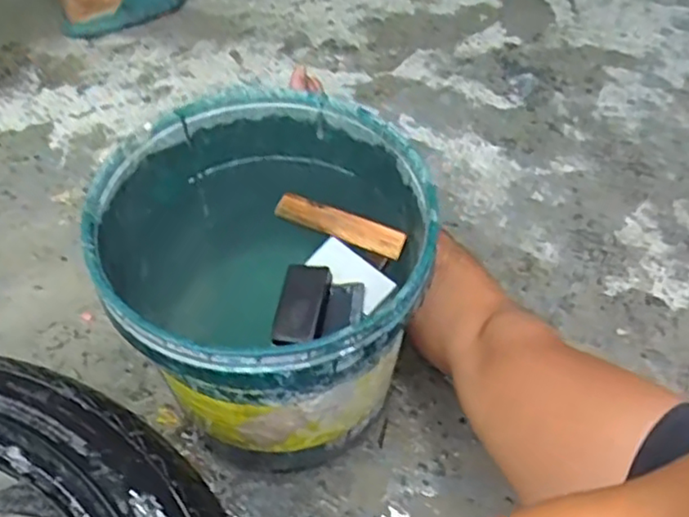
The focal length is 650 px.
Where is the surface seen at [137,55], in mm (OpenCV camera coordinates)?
(-402, -395, 1260)

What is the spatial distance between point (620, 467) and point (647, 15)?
1.141 metres

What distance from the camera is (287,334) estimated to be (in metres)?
0.573

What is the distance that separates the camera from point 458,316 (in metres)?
0.705

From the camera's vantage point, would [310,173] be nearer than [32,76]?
Yes

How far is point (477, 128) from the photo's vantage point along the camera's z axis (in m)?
1.120

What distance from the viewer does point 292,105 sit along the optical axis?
666 millimetres

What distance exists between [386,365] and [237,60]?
0.811 metres

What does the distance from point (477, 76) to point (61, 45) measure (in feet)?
2.681

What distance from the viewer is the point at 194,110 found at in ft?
2.140

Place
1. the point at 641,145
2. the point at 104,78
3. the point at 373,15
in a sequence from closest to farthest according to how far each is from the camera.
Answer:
the point at 641,145, the point at 104,78, the point at 373,15

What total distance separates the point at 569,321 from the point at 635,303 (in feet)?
0.322

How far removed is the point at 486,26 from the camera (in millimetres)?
1291

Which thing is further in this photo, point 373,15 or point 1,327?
point 373,15

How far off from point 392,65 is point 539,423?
0.853 meters

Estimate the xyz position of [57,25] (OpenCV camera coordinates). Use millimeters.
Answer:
(-585, -474, 1319)

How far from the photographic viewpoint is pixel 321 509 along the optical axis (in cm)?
72.5

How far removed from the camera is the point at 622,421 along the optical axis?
0.515 meters

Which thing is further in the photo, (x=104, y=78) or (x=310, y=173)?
(x=104, y=78)

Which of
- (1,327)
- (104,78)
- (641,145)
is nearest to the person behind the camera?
(1,327)

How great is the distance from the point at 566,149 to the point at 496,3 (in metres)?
0.439

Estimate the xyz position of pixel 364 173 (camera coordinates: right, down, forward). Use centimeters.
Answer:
(2.1, -9.2, 69.6)

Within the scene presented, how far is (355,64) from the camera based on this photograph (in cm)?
123.6
